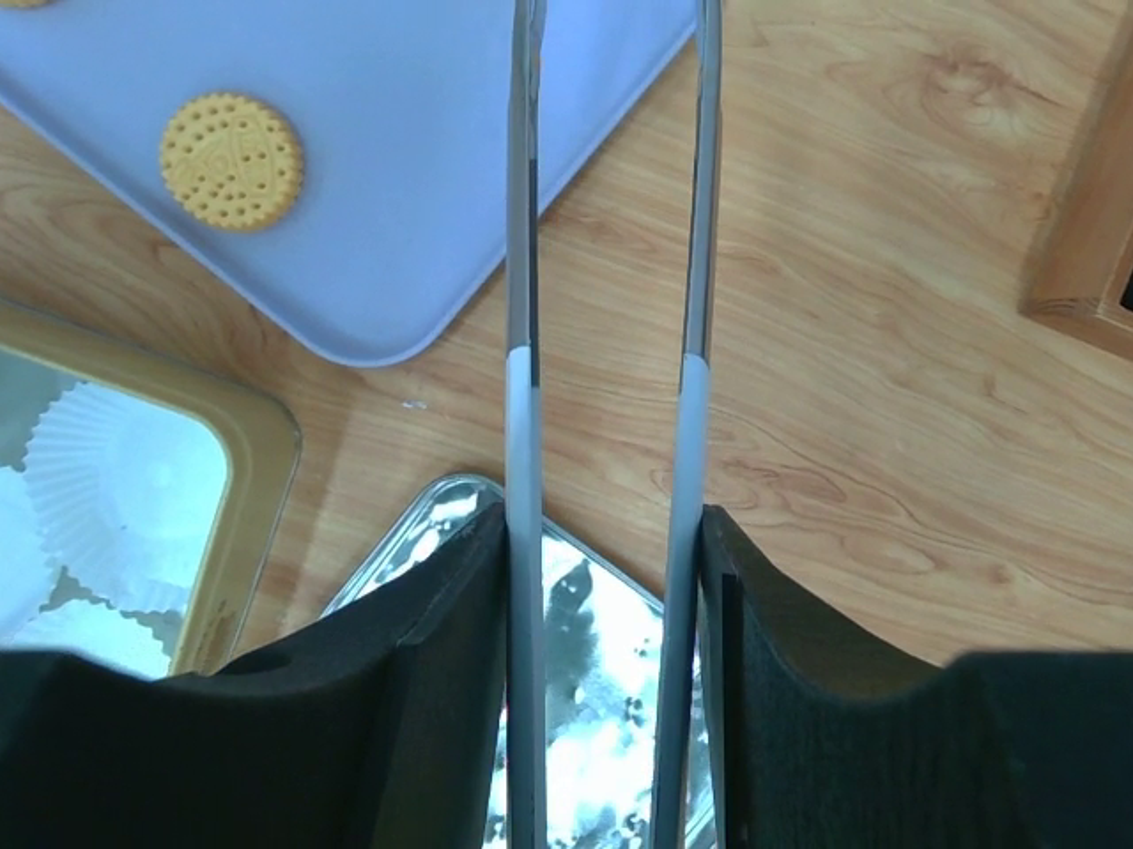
1. the cookie seen at (229, 145) how wide
4.9cm
2. Find the depth of the lilac tray.
28.0cm
3. What's the distance to the cookie seen at (229, 145) from the camera position?
27.0cm
